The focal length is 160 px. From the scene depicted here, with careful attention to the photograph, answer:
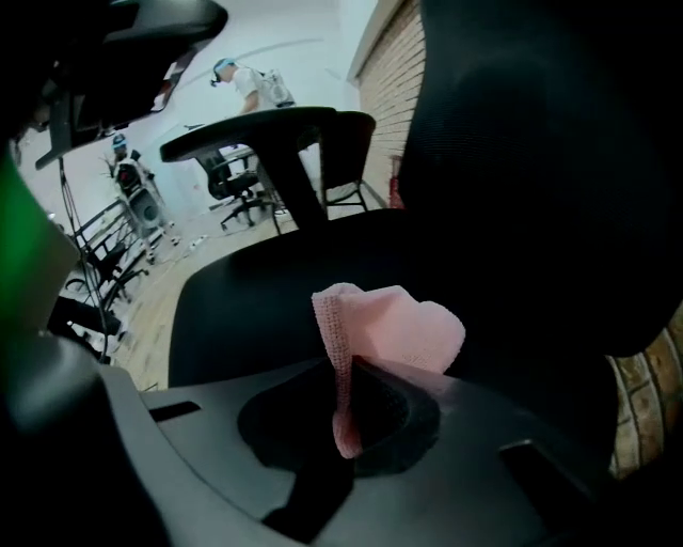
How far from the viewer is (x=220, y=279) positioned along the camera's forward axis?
0.575 ft

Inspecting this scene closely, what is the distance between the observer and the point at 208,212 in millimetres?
2327

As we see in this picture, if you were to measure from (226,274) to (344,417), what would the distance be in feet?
0.672

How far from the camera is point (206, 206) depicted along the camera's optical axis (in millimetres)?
2310

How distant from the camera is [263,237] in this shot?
128.1 cm

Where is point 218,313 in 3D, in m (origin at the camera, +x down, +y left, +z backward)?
(0.041, 0.137, -0.146)

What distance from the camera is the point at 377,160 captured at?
4.492ft

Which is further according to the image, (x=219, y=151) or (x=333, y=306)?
(x=219, y=151)

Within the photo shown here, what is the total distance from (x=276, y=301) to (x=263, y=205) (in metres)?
2.049

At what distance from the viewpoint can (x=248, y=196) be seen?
1598 millimetres

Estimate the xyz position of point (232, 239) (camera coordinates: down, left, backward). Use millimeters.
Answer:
(-346, 1073, -1335)

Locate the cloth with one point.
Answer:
(391, 326)

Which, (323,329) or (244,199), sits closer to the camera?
(323,329)

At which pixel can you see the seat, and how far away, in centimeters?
(245, 309), 15.1 centimeters

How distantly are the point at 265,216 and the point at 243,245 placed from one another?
58.1 cm

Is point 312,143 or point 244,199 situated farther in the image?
point 244,199

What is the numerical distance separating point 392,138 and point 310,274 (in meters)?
1.299

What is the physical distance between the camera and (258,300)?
158mm

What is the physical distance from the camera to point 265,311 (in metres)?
0.151
